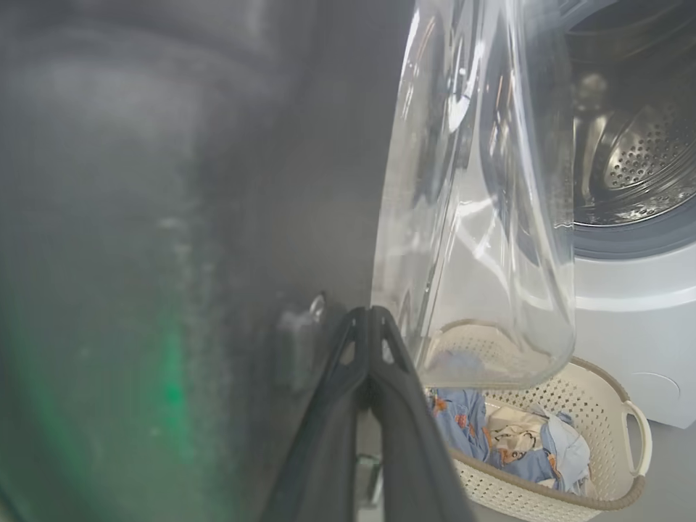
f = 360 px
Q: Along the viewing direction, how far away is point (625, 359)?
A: 50.3cm
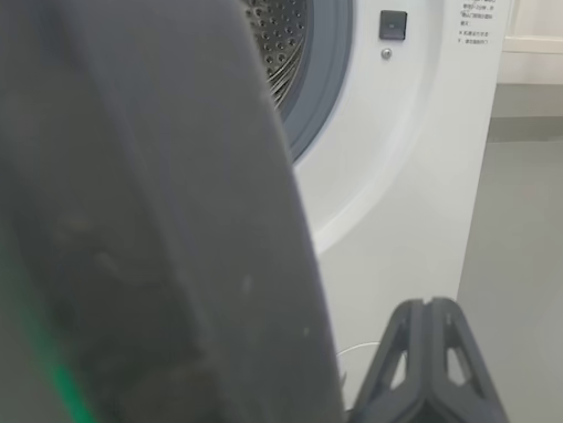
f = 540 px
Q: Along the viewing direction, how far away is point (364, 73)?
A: 43.1cm
